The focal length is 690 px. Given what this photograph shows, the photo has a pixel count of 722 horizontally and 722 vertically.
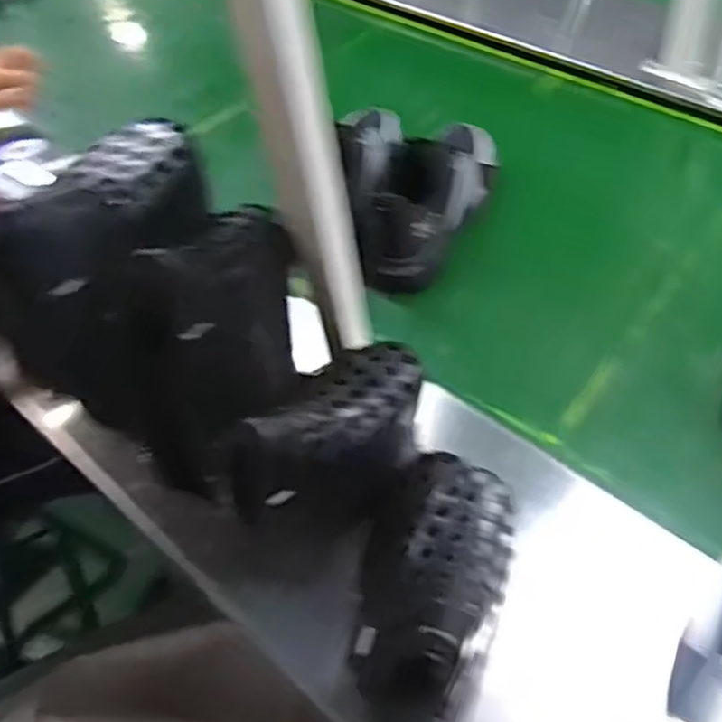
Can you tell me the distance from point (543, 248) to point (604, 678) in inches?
16.67

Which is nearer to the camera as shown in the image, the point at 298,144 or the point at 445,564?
the point at 298,144

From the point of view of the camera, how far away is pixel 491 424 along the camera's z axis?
0.577 metres

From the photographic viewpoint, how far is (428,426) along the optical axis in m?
0.577

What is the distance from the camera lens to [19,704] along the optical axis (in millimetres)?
930

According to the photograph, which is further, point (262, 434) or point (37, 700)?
point (37, 700)

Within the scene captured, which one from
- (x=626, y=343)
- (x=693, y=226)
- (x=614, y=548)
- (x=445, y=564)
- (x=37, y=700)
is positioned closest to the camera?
(x=445, y=564)

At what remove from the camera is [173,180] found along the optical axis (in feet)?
1.606

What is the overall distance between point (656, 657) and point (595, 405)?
214mm

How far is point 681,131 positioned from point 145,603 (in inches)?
48.19

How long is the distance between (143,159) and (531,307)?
0.401 metres

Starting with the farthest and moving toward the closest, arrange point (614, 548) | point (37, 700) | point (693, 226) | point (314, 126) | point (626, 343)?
point (37, 700) → point (693, 226) → point (626, 343) → point (614, 548) → point (314, 126)

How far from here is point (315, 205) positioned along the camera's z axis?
449 mm

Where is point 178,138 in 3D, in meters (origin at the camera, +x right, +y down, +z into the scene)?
(-0.128, -0.165, 0.506)

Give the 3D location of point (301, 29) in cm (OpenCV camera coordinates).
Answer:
(-3.1, -18.2, 36.1)

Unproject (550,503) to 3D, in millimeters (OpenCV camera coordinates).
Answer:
(153, 107, 549)

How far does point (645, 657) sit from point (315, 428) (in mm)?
273

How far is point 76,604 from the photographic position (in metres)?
1.412

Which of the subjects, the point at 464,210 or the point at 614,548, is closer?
the point at 614,548

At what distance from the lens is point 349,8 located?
36.03 inches

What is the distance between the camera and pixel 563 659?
1.659 feet

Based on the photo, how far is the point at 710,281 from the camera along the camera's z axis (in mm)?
691

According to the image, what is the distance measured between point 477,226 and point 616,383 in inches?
9.86
